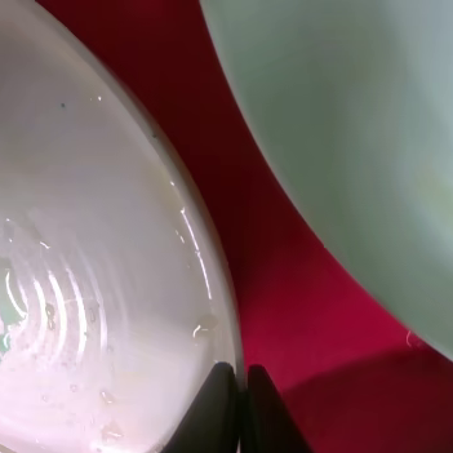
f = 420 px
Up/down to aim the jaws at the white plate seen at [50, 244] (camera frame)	Up
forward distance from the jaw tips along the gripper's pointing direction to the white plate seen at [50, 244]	3.4 cm
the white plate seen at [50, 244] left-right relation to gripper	Left
